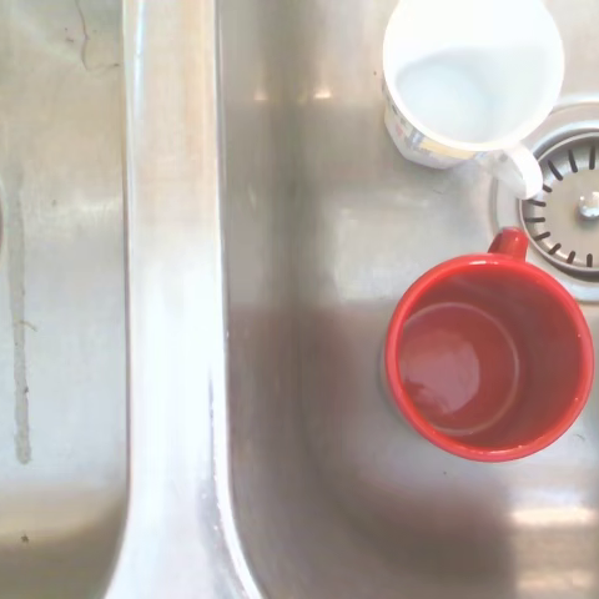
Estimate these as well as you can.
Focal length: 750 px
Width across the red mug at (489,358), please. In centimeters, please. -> I'd put it at 9.3 cm.
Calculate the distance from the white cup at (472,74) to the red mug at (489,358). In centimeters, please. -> Looks like 15.8 cm.
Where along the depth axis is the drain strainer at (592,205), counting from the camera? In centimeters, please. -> The depth is 43.3 cm.
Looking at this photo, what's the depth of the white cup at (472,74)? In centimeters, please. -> 41.3 cm, roughly.
